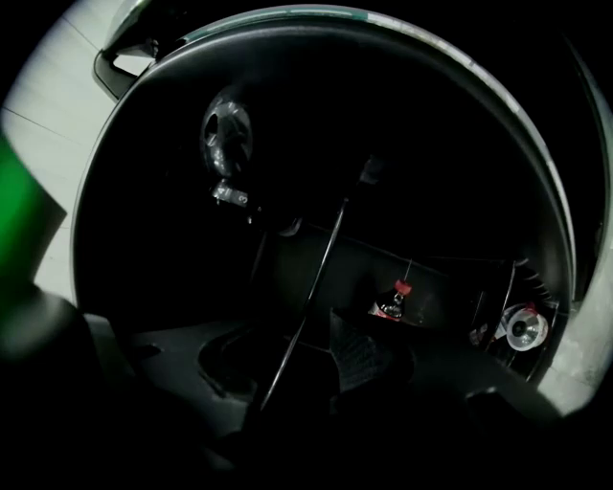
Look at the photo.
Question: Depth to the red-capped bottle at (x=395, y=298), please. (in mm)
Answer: 231 mm.

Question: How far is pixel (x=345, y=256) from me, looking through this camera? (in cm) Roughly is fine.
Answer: 28 cm.

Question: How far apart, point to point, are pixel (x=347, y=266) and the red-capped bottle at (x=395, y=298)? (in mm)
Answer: 110 mm.

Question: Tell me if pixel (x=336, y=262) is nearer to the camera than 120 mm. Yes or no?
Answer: No.

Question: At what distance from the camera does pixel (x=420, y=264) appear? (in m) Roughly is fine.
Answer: 0.25 m.

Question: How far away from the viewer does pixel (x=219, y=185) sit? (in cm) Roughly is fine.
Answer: 8 cm.

